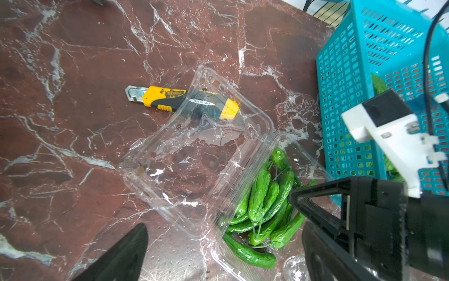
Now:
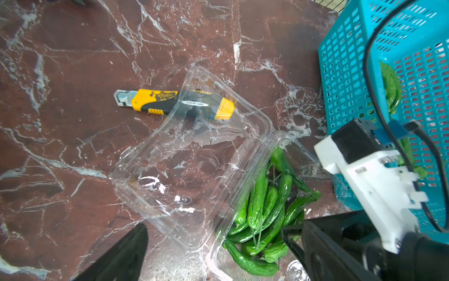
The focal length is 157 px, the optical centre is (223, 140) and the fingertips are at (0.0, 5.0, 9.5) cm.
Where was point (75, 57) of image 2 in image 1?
[90, 52]
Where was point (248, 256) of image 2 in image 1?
[248, 246]
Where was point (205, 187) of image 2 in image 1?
[208, 182]
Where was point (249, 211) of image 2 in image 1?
[250, 204]
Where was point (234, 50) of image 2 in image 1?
[239, 56]
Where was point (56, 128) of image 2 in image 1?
[68, 119]
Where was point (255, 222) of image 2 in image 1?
[256, 215]
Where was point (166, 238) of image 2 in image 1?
[170, 229]
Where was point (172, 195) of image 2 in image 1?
[176, 188]
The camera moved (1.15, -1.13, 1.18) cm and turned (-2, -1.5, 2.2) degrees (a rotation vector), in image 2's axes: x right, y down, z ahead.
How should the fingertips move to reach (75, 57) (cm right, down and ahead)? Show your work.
Same point in image 1: (90, 52)
Lens distortion: small
Without the rotation = (90, 52) rotated by (2, 1.5, -2.2) degrees = (91, 52)
Disparity in x = 91 - 75 = 16 px
Pixels from centre = 91 - 223 = -132 px
Depth = (focal length * move right - pixels from centre * move ahead) / disparity = (157 * 1.15 - (-132) * 1.18) / 16 = (180.55 - (-155.76)) / 16 = 336.31 / 16 = 21.0 cm
Right of the camera ≈ -19.8 cm
Down from the camera ≈ -10.5 cm
Offset = (right, down, depth) - fingertips = (-19.8, -10.5, 21.0) - (0.0, 5.0, 9.5) = (-19.8, -15.5, 11.5) cm
Would closing now pinch that exact spot? no
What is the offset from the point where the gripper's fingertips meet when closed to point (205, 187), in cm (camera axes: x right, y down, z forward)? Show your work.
Same point in image 1: (208, 182)
Lens distortion: small
Without the rotation = (208, 182) rotated by (2, 1.5, -2.2) degrees = (214, 177)
Disparity in y = 177 - 187 = -10 px
Pixels from centre = 177 - 140 = 37 px
Depth = (focal length * move down - pixels from centre * move ahead) / disparity = (157 * (-1.13) - 37 * 1.18) / (-10) = (-177.41 - 43.66) / (-10) = -221.07 / (-10) = 22.1 cm
Right of the camera ≈ -2.6 cm
Down from the camera ≈ 6.2 cm
Offset = (right, down, depth) - fingertips = (-2.6, 6.2, 22.1) - (0.0, 5.0, 9.5) = (-2.6, 1.2, 12.6) cm
Would closing now pinch that exact spot? no
